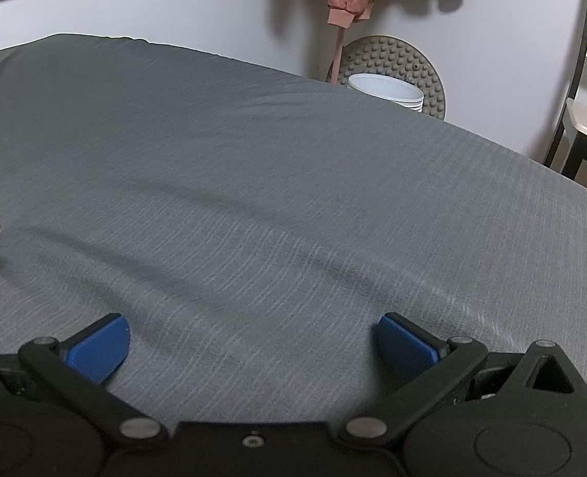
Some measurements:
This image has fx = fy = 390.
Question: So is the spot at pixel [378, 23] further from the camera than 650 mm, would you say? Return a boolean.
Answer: true

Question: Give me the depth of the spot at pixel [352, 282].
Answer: 182 mm

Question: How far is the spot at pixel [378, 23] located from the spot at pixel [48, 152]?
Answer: 1444 mm

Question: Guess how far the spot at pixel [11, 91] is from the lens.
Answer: 361 mm

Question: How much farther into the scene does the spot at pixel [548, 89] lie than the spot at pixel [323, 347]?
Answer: 1003 mm

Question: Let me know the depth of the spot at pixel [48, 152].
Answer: 255 mm

